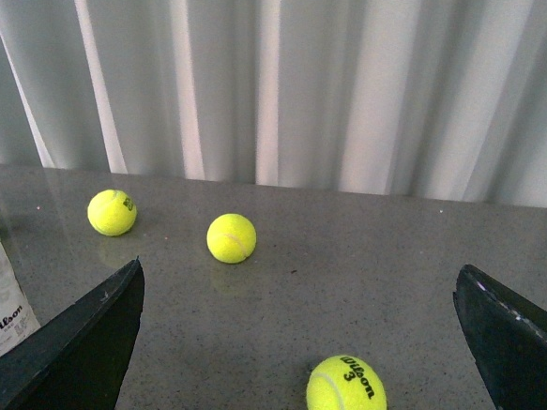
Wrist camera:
**Please estimate the fingertips' distance from the tennis ball located at (342, 382). Use centimeters. Answer in JSON.**
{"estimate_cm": 25.0}

